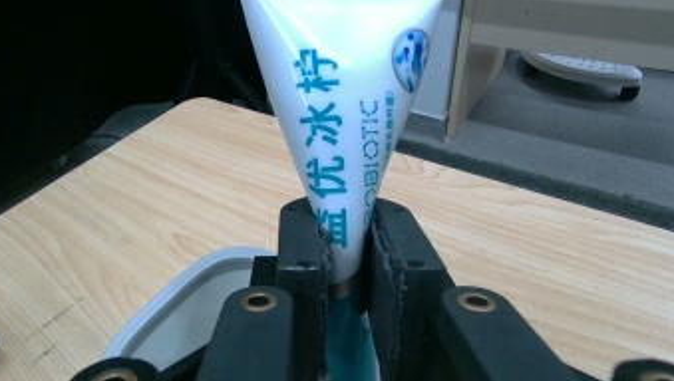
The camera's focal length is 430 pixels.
**Question:** How far apart, point to point, are the white tube at pixel <340, 96> and the white container at pixel <171, 312>? Give it in centimeters. Round it. Just the number.
**Answer:** 12

**Question:** Let me check the distance from the point at <116, 64> to the point at <555, 193>. Give it in centimeters. Round it. Just the number.
**Answer:** 142

**Question:** What distance separates the white tube at pixel <340, 96> from the camera? Give it in centimeters. Round it. Just the number.
**Answer:** 8

